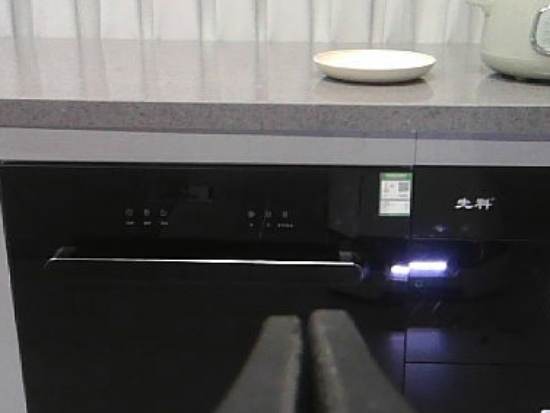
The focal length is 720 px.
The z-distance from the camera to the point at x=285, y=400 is 9 cm.
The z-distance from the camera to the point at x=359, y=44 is 156 cm.
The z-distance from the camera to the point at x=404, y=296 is 105 cm.
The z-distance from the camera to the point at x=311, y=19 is 156 cm.
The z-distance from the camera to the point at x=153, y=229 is 104 cm.
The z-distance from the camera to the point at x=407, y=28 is 154 cm.
